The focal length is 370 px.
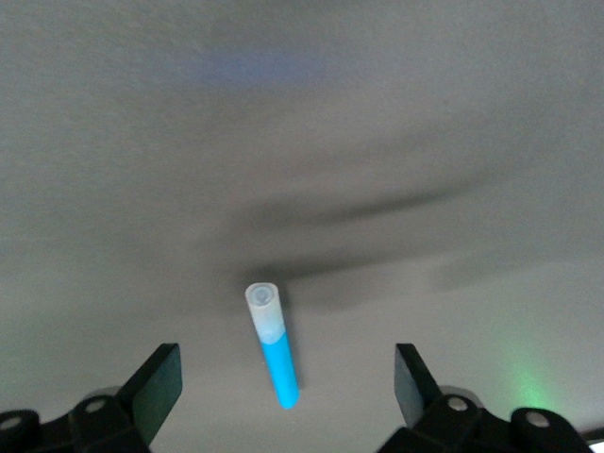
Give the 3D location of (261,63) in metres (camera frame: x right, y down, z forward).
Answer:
(-0.013, -0.048, 0.107)

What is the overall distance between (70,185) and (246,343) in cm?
13.4

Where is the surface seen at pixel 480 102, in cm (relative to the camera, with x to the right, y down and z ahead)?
(5.8, -4.1, 11.9)

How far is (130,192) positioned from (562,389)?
0.356 m

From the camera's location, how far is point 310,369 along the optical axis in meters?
0.252

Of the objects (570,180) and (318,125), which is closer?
(318,125)

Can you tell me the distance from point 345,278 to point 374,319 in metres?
0.044

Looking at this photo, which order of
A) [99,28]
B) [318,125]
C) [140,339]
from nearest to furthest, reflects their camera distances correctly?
[99,28] < [318,125] < [140,339]

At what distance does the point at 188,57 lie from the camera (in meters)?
0.105

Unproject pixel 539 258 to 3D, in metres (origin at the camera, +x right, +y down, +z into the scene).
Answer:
(0.115, 0.015, 0.177)

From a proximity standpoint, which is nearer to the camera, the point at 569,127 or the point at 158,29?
the point at 158,29

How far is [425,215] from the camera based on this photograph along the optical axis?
0.154m

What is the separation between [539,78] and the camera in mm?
114

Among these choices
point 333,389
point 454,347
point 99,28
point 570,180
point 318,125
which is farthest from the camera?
point 333,389

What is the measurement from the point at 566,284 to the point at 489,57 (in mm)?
147

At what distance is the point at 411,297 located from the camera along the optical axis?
196 millimetres

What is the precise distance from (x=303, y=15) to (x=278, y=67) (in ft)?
0.052

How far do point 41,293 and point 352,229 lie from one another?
15.5 cm

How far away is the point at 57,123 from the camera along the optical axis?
117mm

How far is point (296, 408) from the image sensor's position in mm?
301

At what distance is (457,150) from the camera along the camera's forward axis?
0.132 meters

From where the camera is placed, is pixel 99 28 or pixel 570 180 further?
pixel 570 180

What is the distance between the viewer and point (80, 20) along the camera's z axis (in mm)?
97
